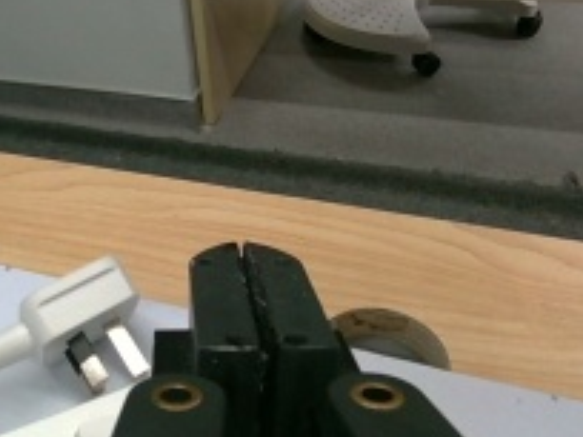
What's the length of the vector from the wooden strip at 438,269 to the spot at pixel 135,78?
1.27 m
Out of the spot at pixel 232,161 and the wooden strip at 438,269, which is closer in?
The wooden strip at 438,269
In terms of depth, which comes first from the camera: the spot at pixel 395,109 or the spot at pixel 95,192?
The spot at pixel 95,192
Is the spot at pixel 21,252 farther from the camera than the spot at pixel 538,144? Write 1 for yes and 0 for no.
0
